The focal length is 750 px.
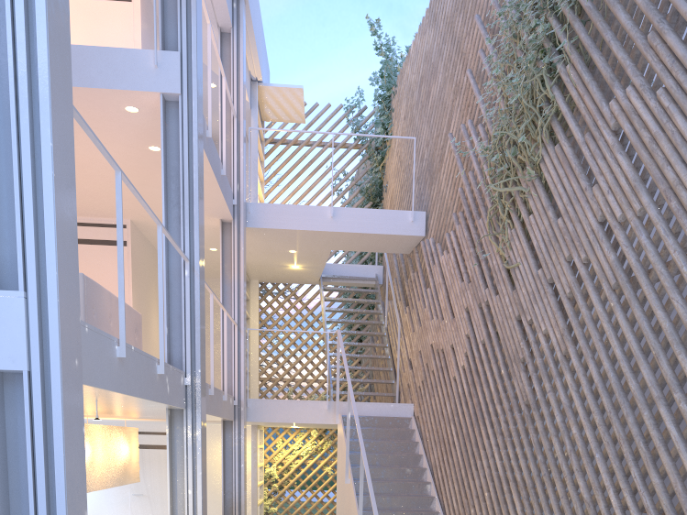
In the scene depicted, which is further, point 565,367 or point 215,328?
point 215,328

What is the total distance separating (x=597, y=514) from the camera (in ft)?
8.40

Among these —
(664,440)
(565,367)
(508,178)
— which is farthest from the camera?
(508,178)

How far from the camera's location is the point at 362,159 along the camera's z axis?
7.92 metres

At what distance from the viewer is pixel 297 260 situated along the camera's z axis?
21.9 feet

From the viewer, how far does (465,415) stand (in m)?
4.23

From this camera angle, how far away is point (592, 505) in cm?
260

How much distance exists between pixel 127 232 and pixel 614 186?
375 cm

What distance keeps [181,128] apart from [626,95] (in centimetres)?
188

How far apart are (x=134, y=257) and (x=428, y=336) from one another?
7.01 feet

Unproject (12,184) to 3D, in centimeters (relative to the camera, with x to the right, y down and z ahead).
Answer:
(-71, -13, 186)

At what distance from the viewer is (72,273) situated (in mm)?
1852

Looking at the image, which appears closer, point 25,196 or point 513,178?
point 25,196

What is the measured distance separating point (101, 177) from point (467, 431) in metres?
2.55

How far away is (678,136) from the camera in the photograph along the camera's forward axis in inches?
96.7

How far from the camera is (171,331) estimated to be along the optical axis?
3.66 meters

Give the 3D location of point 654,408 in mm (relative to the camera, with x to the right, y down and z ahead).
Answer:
(2141, 957, 5147)

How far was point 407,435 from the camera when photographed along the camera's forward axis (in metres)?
5.29

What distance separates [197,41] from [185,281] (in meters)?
0.99

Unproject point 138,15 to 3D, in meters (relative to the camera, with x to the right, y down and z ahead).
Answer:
(-1.17, -1.28, 5.32)

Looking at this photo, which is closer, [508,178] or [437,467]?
[508,178]

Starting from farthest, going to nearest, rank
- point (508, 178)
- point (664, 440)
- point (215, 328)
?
point (215, 328)
point (508, 178)
point (664, 440)

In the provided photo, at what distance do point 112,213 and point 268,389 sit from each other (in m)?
2.46
